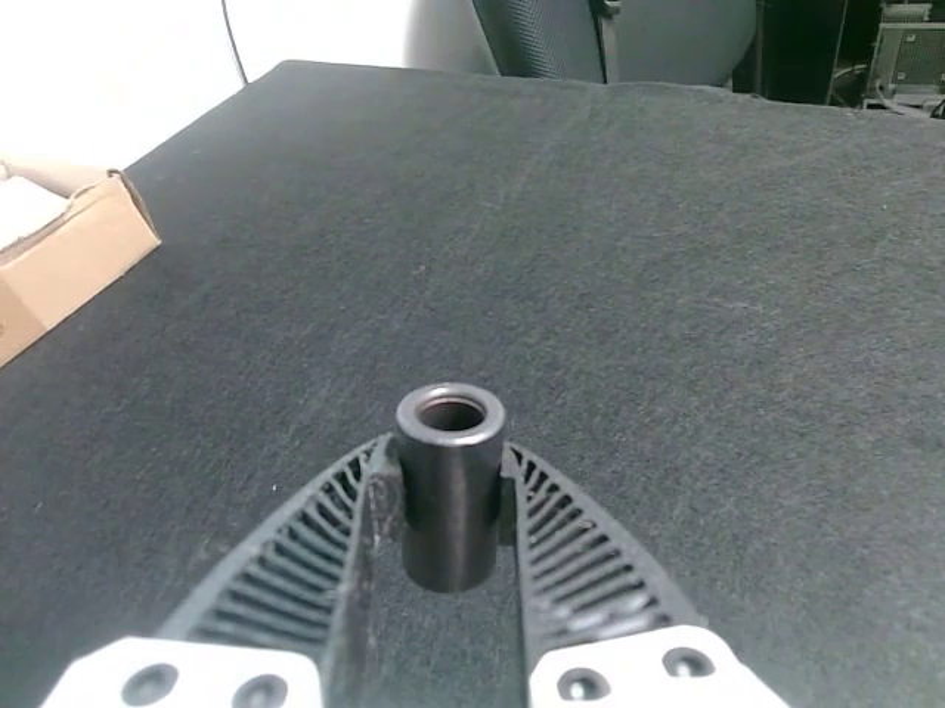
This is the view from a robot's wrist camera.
Prompt: Is a sleeve in the frame?
Response: yes

